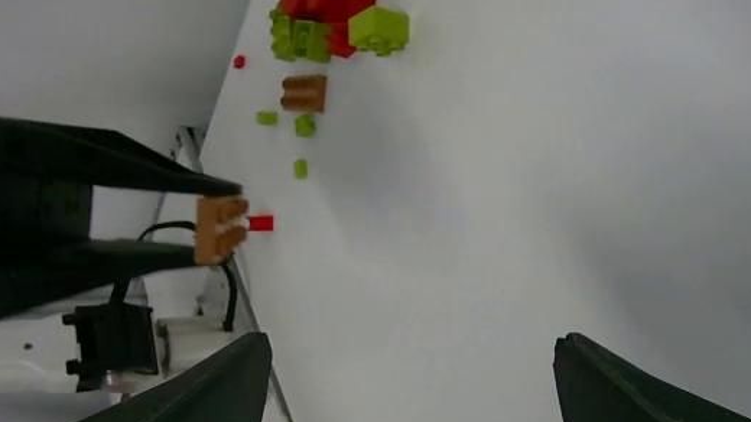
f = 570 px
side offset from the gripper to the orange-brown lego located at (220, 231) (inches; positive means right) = -4
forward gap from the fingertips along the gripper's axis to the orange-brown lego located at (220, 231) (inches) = 4
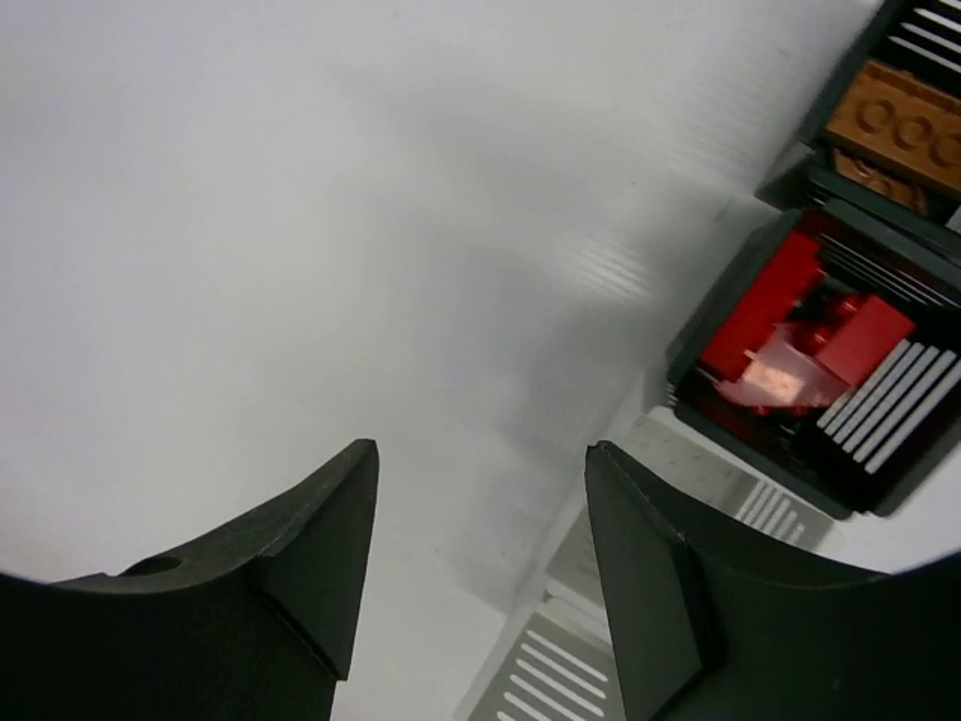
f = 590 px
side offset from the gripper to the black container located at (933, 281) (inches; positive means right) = 6
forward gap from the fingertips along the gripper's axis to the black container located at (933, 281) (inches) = 2
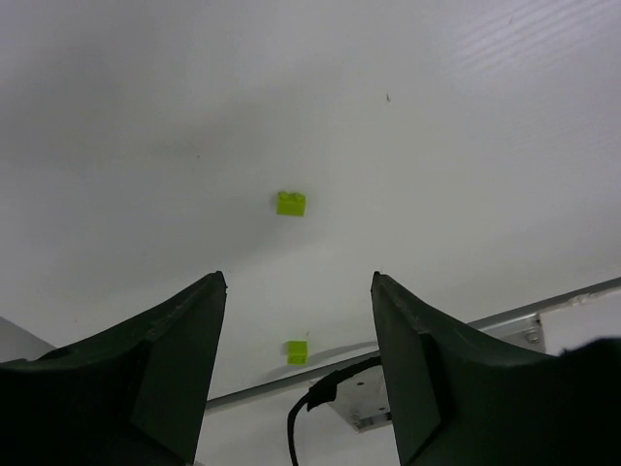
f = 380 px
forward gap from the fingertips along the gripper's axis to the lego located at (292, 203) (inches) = 3
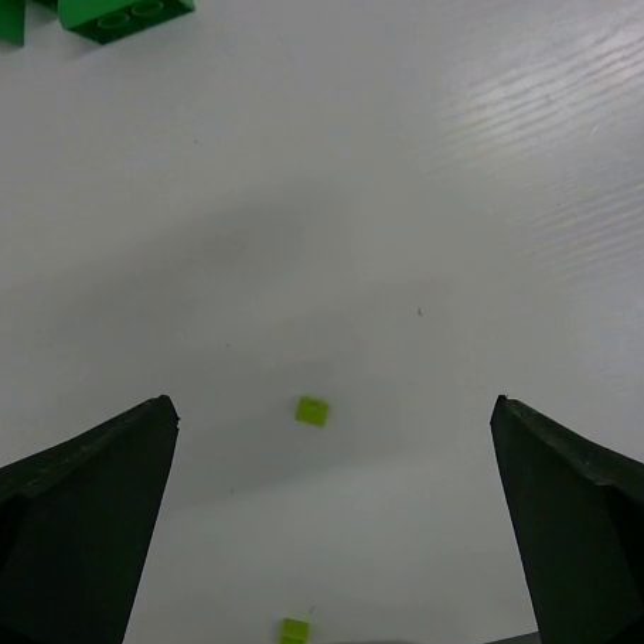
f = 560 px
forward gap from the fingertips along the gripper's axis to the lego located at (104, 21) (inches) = 7
